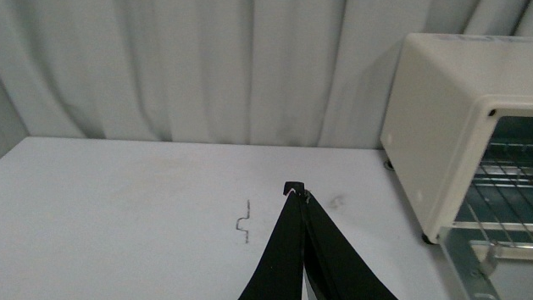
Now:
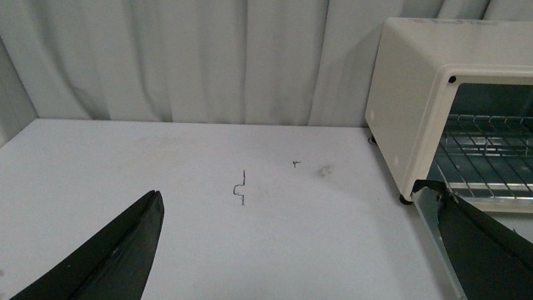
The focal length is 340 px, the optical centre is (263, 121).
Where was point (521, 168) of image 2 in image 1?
out of view
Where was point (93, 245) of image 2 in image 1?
on the gripper
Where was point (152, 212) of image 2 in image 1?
on the gripper
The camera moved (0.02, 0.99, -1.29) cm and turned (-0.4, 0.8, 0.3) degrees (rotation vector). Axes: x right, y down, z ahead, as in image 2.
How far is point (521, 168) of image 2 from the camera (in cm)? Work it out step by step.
Same point in image 1: out of view, so can't triangulate
Depth: about 47.1 cm
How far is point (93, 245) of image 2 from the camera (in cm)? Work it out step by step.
Same point in image 1: it moves with the camera, so can't triangulate
Depth: about 7.4 cm
